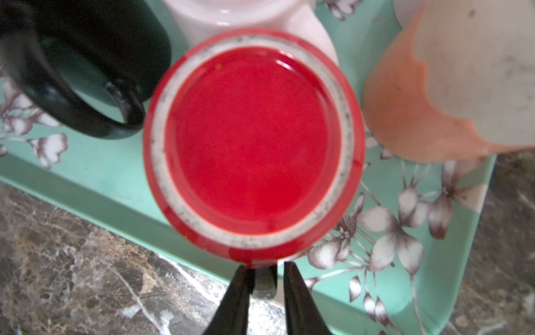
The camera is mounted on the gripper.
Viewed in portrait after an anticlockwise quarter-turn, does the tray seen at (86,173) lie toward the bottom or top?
Bottom.

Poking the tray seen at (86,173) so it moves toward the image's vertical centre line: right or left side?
Left.

